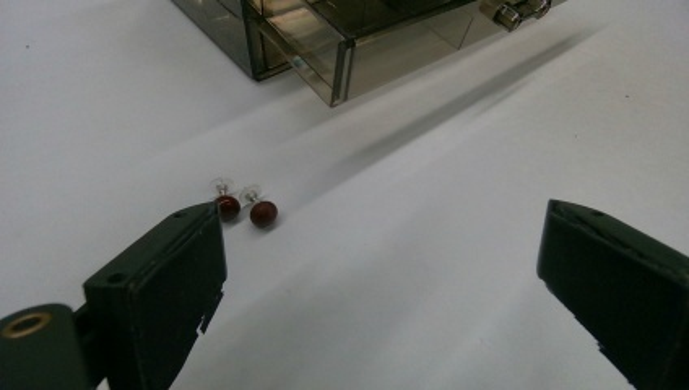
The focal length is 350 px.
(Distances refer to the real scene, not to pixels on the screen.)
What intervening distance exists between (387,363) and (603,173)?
150 millimetres

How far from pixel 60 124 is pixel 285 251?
132 millimetres

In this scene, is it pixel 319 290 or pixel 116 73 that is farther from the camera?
pixel 116 73

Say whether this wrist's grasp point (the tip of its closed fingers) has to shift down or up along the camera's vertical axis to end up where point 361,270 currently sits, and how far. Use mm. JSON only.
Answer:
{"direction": "down", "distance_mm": 22}

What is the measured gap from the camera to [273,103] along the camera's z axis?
19.1cm

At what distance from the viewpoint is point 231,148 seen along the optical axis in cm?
17.0

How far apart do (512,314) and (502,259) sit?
0.91 inches

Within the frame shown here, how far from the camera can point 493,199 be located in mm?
165

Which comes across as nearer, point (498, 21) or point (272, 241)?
point (272, 241)

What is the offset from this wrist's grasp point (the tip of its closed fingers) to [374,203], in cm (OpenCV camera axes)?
(0.4, -0.4, 4.5)

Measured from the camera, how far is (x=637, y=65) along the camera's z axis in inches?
9.46

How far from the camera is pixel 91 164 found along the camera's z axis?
0.158 m

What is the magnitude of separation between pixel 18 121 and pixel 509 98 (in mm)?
260

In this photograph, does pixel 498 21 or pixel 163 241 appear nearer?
pixel 163 241

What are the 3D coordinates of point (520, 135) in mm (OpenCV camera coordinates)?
(96, -33, 192)

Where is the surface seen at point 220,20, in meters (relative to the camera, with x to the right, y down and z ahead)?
(-0.068, -0.095, 0.191)

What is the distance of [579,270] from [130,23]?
271mm

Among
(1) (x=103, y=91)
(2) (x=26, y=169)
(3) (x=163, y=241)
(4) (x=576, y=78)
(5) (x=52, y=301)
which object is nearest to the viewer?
(3) (x=163, y=241)

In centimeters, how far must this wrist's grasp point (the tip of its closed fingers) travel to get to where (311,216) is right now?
4.6

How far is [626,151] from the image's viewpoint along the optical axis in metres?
0.190

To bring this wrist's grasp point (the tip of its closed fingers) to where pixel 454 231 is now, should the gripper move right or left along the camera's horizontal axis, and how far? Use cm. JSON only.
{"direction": "right", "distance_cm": 3.8}

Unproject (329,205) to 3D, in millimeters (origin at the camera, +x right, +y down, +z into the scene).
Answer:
(-7, 5, 156)

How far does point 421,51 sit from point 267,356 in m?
0.138

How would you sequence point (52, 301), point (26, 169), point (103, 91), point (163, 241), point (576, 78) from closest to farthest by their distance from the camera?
point (163, 241) → point (52, 301) → point (26, 169) → point (103, 91) → point (576, 78)

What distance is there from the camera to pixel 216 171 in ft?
0.531

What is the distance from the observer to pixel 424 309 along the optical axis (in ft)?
0.435

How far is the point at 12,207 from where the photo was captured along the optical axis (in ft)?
0.471
